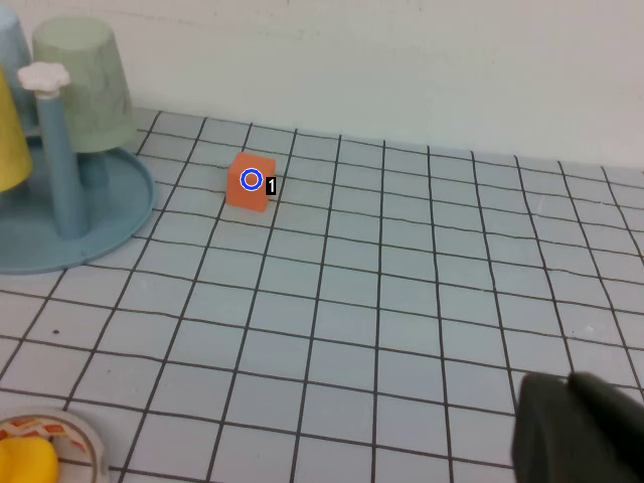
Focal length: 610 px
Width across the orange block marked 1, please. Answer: About 4.2 centimetres
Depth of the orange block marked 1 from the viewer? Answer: About 54.3 centimetres
